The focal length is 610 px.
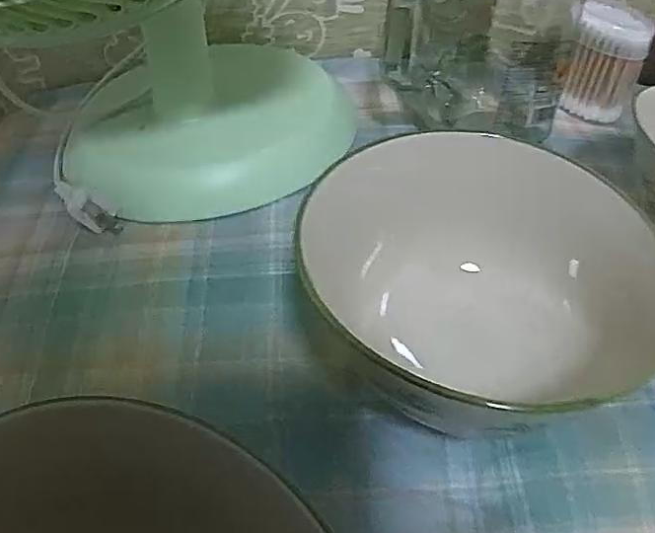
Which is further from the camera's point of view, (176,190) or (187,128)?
(187,128)

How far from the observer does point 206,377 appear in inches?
9.19

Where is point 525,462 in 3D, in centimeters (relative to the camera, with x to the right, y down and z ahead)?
(7.3, 6.9, 20.6)

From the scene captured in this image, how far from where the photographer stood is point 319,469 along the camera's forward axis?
0.673 ft

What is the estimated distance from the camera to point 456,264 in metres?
0.231

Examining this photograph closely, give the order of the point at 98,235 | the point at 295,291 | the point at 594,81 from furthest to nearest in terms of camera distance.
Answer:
the point at 594,81, the point at 98,235, the point at 295,291

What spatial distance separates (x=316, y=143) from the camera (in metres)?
0.323

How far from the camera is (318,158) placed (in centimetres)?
32.1

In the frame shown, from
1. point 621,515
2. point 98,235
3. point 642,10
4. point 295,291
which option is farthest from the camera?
point 642,10

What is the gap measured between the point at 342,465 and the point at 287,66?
0.258 metres

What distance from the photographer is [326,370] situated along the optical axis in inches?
9.25

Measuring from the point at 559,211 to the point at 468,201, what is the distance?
0.035 metres

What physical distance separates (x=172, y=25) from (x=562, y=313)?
232 mm

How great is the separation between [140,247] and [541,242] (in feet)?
0.597

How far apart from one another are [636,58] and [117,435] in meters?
0.368

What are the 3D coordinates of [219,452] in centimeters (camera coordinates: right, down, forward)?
(-2.3, 3.8, 12.1)

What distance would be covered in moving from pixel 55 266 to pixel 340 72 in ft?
0.749

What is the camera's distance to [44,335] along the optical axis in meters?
0.250

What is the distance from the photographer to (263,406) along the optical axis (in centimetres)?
22.4

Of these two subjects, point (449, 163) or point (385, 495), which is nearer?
point (385, 495)

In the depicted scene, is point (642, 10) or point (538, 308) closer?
point (538, 308)

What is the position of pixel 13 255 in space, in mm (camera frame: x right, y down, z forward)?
(-162, -14, 288)

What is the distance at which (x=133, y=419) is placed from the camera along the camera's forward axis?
12.5 cm
